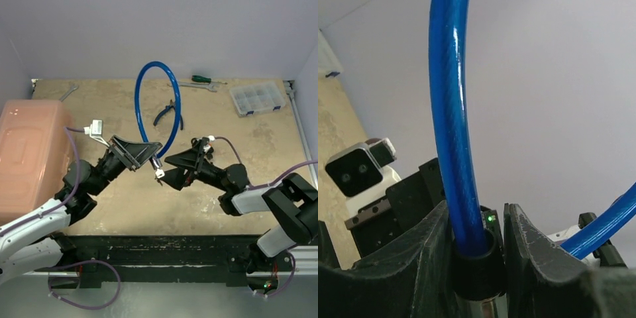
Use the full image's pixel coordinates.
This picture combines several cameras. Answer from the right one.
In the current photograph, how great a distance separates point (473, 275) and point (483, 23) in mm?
732

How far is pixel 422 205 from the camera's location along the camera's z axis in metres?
0.256

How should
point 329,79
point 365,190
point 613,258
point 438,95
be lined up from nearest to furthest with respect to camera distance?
point 438,95
point 365,190
point 613,258
point 329,79

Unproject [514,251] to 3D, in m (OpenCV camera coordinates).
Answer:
(0.011, 0.027, 0.083)

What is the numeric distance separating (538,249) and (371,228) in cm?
22.3

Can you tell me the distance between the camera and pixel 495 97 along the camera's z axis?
733mm

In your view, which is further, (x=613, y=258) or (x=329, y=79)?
(x=329, y=79)

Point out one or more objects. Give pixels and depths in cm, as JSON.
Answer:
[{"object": "black collar", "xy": [477, 264], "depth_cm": 10.8}]

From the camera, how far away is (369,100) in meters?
0.802

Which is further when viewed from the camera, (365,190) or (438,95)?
(365,190)

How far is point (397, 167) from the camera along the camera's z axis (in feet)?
2.619

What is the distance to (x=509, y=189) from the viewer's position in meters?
0.741

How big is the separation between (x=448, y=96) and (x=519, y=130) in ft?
2.104

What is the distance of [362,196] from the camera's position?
0.287 meters

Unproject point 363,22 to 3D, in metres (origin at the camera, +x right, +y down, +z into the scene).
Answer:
(-0.309, -0.373, 0.798)

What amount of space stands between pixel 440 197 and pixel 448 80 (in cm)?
15.5

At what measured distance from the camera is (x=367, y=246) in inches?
10.48

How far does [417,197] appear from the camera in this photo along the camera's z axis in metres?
0.259
